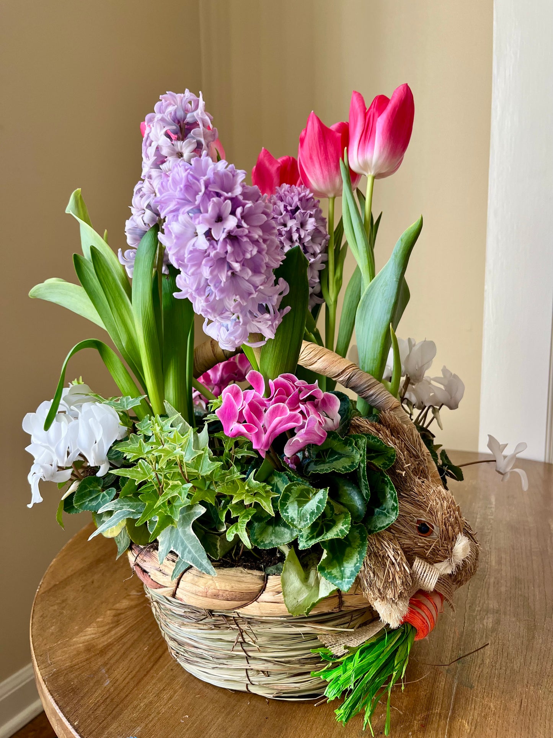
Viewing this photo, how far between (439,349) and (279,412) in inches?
43.1

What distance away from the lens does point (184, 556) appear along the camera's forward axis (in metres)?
0.41

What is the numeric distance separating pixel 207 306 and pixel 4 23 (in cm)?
100

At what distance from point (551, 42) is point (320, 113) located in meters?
0.54

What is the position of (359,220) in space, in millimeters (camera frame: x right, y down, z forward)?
(76, -136, 524)

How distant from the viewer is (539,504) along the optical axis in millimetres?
918

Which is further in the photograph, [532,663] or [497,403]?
[497,403]

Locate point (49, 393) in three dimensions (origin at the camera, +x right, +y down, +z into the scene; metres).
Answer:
(-0.47, 0.05, 1.19)

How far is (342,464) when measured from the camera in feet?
1.39

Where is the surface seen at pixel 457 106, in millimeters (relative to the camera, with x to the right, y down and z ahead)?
(403, -585, 1273)

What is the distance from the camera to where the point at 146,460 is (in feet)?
1.45

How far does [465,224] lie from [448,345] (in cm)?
29

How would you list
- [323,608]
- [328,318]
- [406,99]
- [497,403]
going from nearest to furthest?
[323,608] → [406,99] → [328,318] → [497,403]

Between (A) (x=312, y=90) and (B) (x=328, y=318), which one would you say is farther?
(A) (x=312, y=90)

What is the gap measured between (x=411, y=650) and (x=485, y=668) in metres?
0.07

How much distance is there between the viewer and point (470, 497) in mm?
955

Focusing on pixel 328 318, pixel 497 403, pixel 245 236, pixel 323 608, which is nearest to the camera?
pixel 245 236

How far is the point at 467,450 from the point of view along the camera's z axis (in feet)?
4.52

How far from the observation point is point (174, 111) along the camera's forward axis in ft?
1.42

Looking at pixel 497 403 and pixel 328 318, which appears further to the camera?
pixel 497 403

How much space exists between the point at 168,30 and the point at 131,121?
0.97 ft

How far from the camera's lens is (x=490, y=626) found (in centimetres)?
59

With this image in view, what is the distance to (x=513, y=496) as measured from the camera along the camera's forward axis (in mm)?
958
